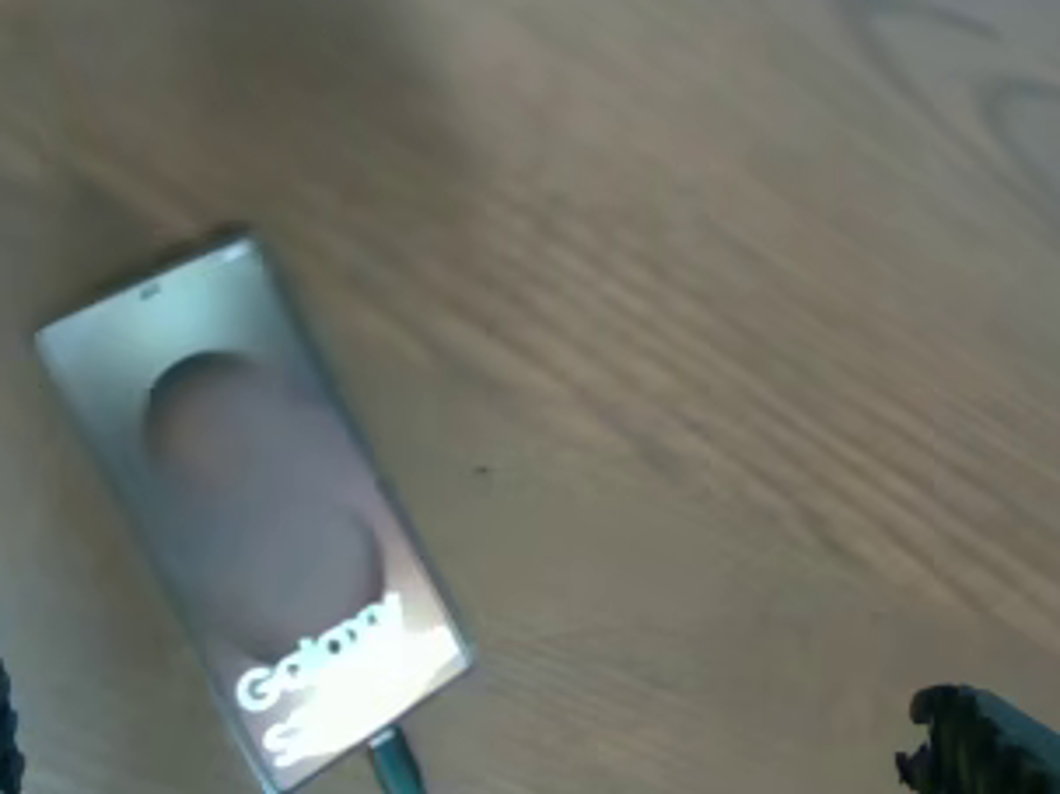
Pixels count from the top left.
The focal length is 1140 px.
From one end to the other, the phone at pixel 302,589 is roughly 160 millimeters.
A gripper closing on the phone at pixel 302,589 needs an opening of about 74 millimeters.
